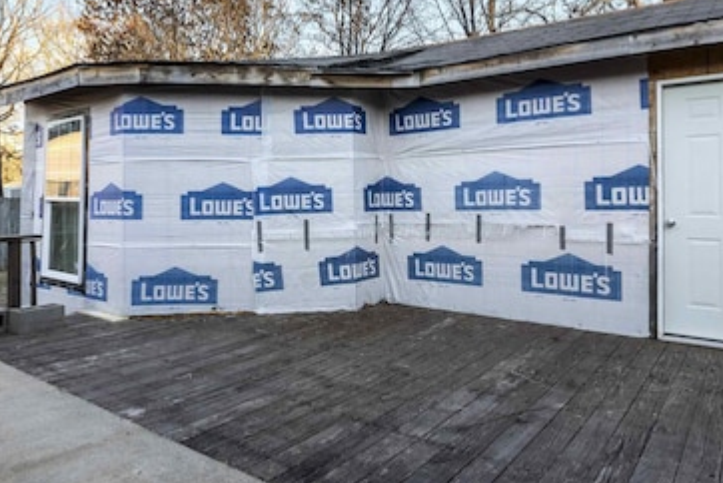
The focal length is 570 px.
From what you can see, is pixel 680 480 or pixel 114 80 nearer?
pixel 680 480

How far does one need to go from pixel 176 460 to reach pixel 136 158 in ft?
11.3

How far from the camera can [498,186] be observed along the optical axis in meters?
5.18

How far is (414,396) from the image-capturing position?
321 centimetres

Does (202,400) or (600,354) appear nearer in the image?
(202,400)

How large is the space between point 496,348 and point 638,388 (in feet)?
3.37

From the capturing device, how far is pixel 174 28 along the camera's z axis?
43.7 feet

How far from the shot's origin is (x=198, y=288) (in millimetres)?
5292

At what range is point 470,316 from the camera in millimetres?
5285

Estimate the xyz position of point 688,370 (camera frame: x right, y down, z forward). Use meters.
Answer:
(2.04, 0.79, 3.76)

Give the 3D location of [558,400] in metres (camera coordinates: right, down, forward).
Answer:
(1.04, 0.84, 3.19)

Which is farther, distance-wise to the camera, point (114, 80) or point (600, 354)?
point (114, 80)

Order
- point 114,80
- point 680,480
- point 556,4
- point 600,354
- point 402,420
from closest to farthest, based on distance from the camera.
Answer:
point 680,480 → point 402,420 → point 600,354 → point 114,80 → point 556,4

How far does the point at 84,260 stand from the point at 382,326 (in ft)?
10.0

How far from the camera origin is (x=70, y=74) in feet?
16.5

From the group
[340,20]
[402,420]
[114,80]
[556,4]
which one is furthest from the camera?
[340,20]

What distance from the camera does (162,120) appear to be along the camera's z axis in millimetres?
5126

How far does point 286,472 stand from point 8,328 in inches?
129

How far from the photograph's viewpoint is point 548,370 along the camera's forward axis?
3724mm

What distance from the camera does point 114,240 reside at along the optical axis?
5220 millimetres

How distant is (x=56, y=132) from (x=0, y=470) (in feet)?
14.9

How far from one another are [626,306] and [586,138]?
4.48 ft

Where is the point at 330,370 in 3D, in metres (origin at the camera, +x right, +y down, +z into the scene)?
(-0.21, 0.80, 3.66)
